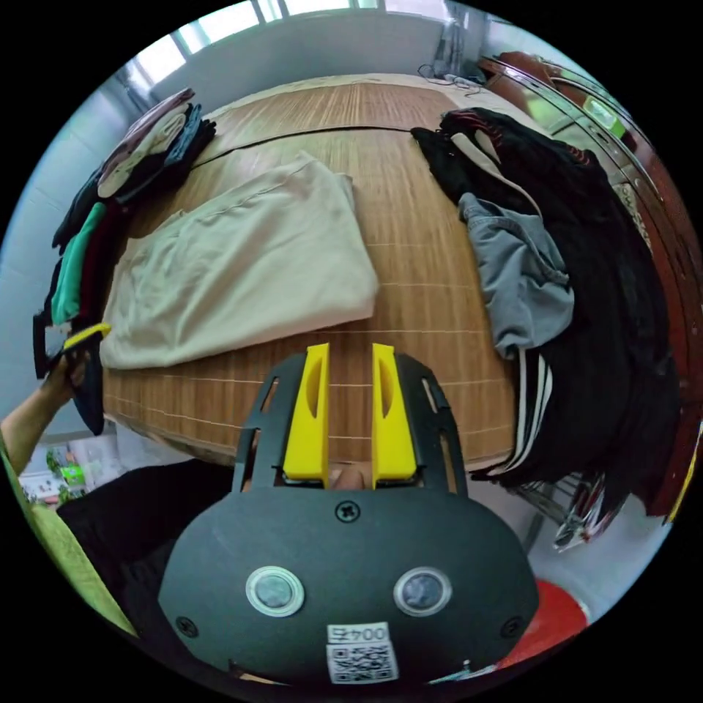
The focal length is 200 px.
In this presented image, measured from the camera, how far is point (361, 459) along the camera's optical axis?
0.240 m

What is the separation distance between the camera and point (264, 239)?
0.278 metres

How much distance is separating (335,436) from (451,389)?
0.530ft

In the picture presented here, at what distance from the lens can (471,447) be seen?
0.758 ft

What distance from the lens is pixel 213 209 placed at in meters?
0.290

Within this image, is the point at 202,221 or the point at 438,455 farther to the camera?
the point at 202,221

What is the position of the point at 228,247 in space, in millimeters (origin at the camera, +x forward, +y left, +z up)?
(268, 200, 177)

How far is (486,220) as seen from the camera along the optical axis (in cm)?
22.4

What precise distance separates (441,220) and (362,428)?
13.64 inches

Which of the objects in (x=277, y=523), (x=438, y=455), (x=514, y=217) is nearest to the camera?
(x=277, y=523)

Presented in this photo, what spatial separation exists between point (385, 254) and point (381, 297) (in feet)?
0.231

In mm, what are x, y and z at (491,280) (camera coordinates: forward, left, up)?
(235, -193, 106)

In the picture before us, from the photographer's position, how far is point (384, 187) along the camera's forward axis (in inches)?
11.47

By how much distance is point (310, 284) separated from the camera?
0.257m

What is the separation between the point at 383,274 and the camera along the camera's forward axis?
10.68 inches

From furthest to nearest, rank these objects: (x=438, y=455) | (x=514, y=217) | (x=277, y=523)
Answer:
(x=514, y=217), (x=438, y=455), (x=277, y=523)

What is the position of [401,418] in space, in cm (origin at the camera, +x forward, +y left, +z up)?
(7.6, -1.9, -2.4)

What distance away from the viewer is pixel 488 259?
0.759 feet

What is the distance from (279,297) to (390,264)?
0.531 feet

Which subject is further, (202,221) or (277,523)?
(202,221)

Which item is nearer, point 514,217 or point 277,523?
point 277,523

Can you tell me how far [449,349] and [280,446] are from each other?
9.65 inches

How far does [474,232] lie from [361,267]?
185 mm
